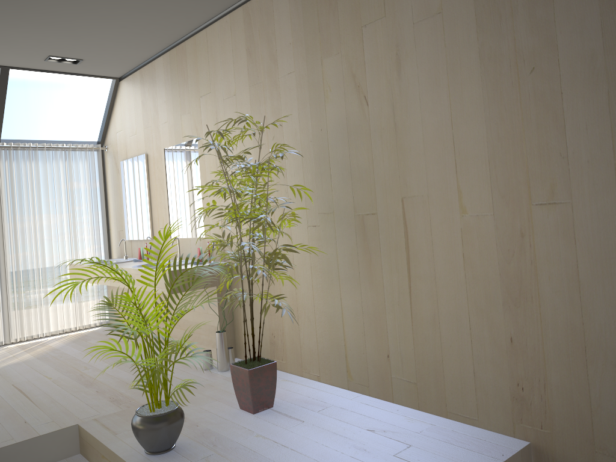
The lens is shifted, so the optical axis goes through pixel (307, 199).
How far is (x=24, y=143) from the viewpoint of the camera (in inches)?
223

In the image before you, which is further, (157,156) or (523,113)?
(157,156)

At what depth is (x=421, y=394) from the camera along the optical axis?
2.89 meters

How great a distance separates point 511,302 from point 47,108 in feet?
50.5

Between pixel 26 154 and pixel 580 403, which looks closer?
pixel 580 403

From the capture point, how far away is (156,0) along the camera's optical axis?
387 centimetres

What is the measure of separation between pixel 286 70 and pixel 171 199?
6.58ft

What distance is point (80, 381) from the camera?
3989 mm

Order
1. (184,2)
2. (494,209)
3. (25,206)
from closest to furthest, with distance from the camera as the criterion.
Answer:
1. (494,209)
2. (184,2)
3. (25,206)

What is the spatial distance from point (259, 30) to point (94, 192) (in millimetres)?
3283

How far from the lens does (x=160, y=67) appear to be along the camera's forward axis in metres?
5.09

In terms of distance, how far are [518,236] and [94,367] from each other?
3537 millimetres

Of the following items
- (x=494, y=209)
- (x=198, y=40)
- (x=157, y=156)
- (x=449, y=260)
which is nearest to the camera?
(x=494, y=209)

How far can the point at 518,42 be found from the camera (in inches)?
94.1

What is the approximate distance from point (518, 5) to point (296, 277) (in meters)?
2.16

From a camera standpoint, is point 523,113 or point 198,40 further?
point 198,40

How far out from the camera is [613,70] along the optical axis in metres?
2.11

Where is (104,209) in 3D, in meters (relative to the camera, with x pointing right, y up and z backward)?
(-2.34, -0.12, -6.15)

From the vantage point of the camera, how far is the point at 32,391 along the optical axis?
3828 mm

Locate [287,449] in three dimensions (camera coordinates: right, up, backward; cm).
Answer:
(-10, -121, -256)

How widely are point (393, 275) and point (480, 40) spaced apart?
133 centimetres

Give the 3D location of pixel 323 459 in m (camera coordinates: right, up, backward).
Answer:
(0.07, -1.19, -2.43)

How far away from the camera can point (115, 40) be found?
4.65m
